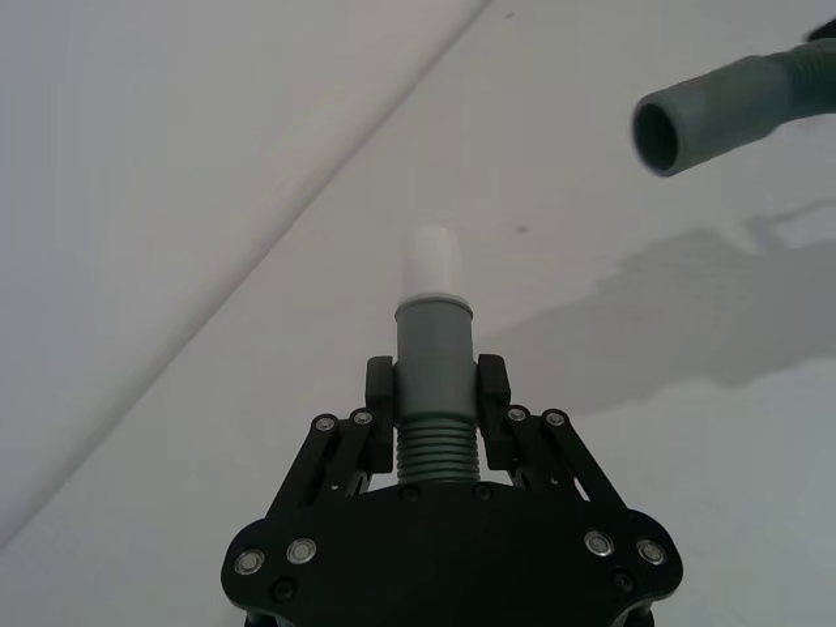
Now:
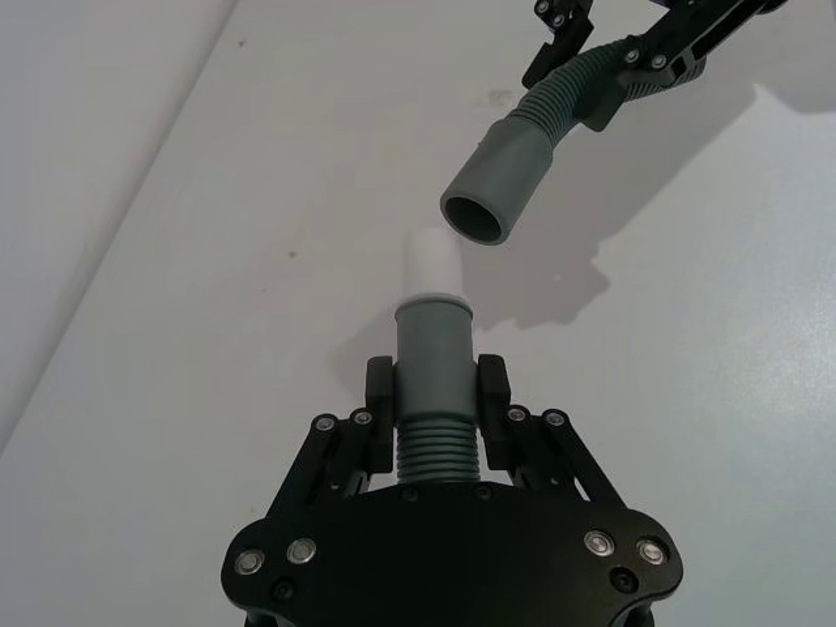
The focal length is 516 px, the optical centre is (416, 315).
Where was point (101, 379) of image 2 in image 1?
[317, 286]
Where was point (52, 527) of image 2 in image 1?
[238, 406]
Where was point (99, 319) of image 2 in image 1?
[331, 230]
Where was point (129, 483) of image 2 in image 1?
[319, 395]
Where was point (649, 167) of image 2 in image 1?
out of view
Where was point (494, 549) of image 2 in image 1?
on the gripper
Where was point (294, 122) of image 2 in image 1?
[586, 92]
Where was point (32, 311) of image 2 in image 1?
[277, 203]
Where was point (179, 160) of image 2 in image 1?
[451, 102]
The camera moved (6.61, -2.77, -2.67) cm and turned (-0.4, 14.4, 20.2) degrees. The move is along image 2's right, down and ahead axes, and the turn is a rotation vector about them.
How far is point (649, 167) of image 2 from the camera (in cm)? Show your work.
Match in image 1: out of view, so can't triangulate
Depth by eye ≈ 30.5 cm
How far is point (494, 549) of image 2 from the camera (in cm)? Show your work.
Match in image 1: it moves with the camera, so can't triangulate
Depth by eye ≈ 9.9 cm
